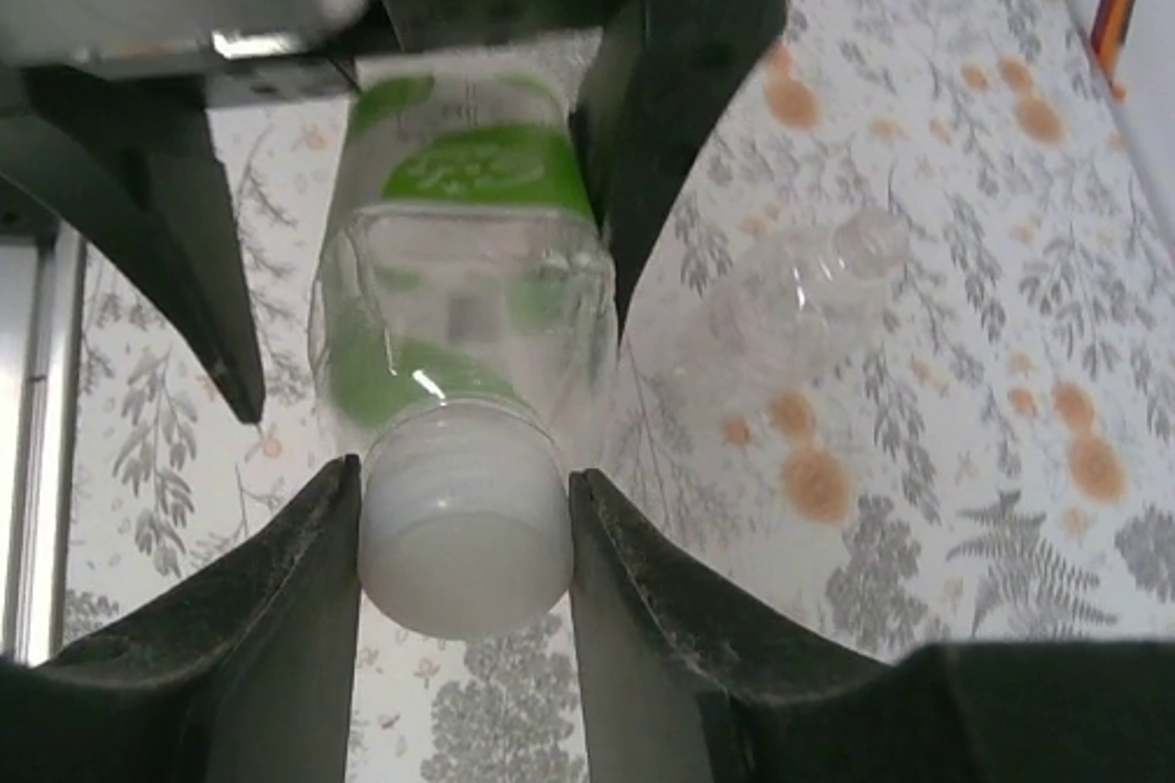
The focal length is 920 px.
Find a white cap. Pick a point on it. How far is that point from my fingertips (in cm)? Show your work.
Where the fingertips would meet: at (469, 485), depth ~ 14.9 cm
White cap: at (467, 546), depth ~ 13.2 cm
Ahead = object depth - fingertip depth = 13.2 - 14.9 = -1.7 cm
Right of the fingertips ~ 0.0 cm
Down from the fingertips ~ 0.7 cm
Straight-line distance = sqrt(ahead**2 + right**2 + down**2) = sqrt((-1.7)**2 + 0.0**2 + 0.7**2) = 1.8 cm
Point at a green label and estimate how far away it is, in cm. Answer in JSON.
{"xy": [518, 161], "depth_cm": 17.5}
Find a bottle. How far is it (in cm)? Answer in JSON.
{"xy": [462, 313], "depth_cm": 15.3}
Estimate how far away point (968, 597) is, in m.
0.497
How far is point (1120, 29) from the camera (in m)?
0.718
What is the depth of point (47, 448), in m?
0.415
